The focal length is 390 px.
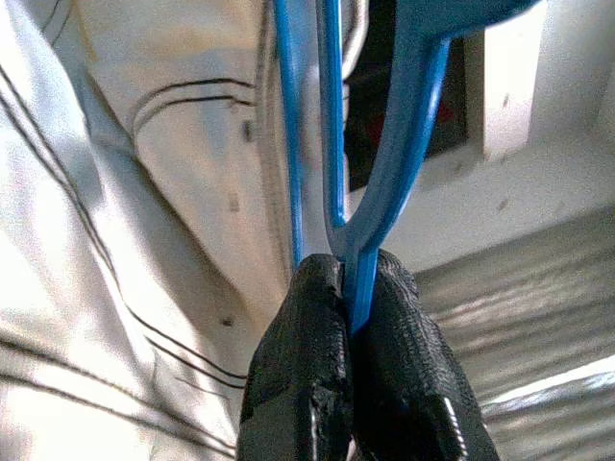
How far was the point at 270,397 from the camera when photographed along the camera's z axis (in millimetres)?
61

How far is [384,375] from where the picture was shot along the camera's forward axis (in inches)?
2.39

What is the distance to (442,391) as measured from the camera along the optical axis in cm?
5.6

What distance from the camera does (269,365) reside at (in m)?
0.065

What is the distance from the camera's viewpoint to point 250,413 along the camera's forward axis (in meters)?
0.065

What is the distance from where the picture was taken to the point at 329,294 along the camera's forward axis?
6.9cm

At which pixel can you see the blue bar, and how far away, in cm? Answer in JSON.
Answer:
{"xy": [361, 275], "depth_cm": 6.8}

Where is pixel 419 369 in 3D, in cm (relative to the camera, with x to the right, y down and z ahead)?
(1.7, 2.2, 5.9)

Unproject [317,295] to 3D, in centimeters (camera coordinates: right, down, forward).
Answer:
(0.2, 1.2, 6.8)

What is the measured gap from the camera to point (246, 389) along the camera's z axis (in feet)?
0.228

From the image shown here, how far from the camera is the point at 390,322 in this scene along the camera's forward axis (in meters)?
0.065
